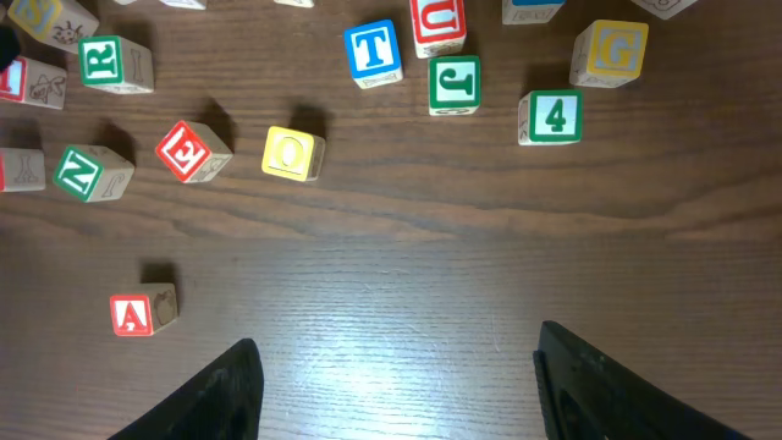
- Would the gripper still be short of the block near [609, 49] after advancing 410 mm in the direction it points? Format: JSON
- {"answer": false}
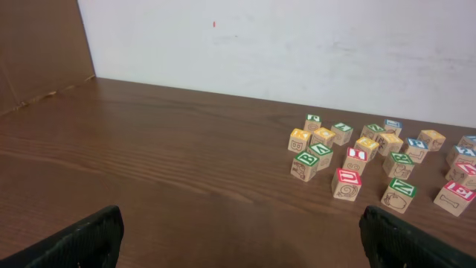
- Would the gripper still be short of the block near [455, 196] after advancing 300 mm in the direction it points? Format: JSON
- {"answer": false}
